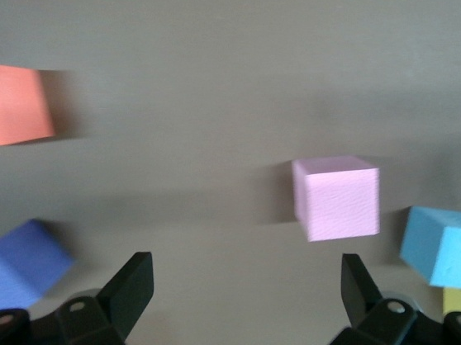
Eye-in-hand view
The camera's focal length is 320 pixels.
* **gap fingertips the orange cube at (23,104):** 24 cm
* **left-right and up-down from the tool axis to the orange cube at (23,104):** left 19 cm and up 9 cm
